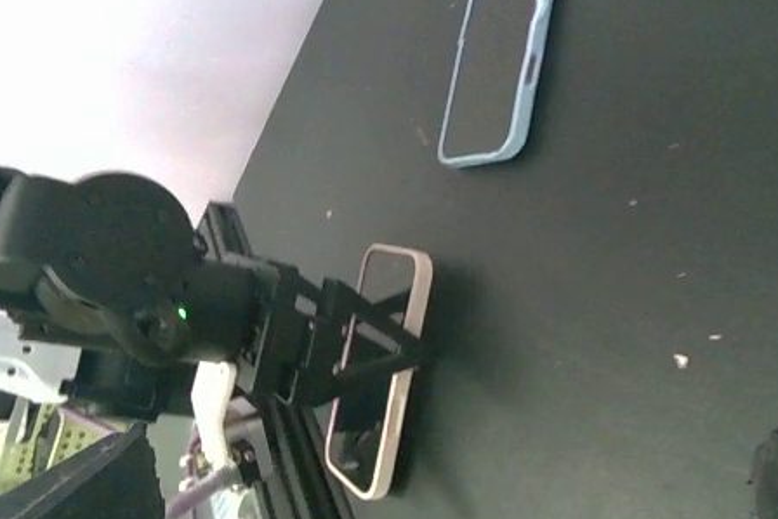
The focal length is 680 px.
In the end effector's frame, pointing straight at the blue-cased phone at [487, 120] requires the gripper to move down.
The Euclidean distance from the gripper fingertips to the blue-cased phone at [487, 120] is 338 mm.
